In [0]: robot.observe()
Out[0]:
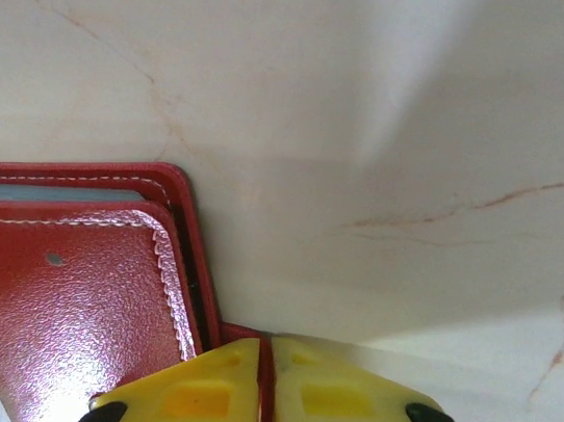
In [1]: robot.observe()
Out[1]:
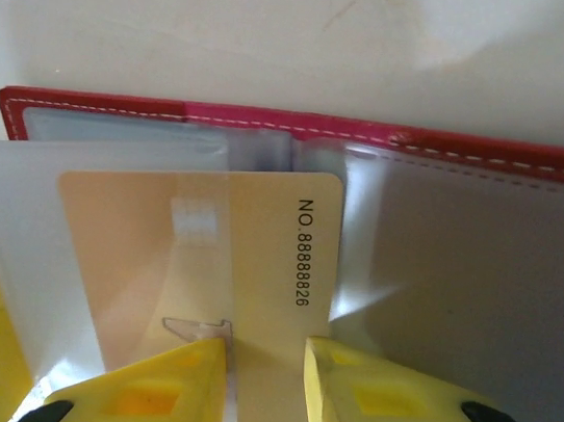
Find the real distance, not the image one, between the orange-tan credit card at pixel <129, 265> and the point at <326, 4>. around 6.7 centimetres
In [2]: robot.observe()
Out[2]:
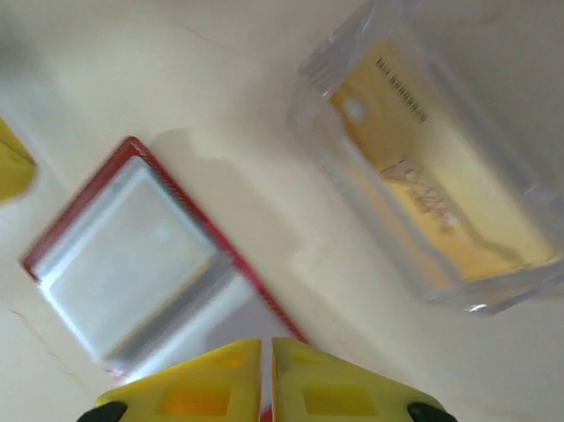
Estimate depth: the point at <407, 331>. around 18.2 centimetres
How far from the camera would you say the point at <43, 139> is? around 22.0 centimetres
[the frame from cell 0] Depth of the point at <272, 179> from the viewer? around 7.5 centimetres
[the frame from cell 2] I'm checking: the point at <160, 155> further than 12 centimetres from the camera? yep
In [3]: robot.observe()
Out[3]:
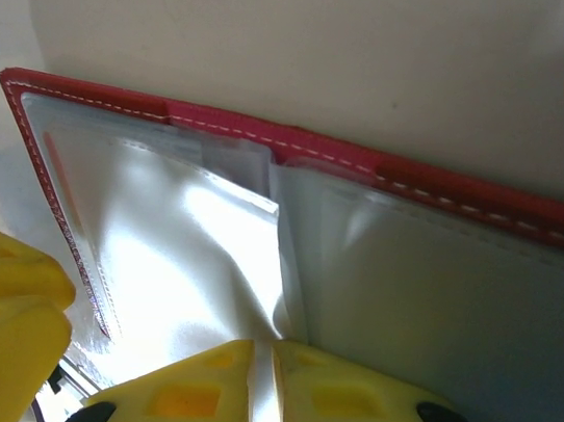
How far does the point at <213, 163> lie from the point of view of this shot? around 7.1 centimetres
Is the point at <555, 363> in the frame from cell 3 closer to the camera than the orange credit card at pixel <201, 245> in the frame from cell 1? yep
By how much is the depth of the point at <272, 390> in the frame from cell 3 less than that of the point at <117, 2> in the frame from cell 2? 11.0 centimetres
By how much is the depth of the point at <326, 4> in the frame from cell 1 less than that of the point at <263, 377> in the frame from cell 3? 2.6 centimetres
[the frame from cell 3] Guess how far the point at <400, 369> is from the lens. around 7.3 centimetres
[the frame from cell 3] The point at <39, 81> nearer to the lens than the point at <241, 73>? nope
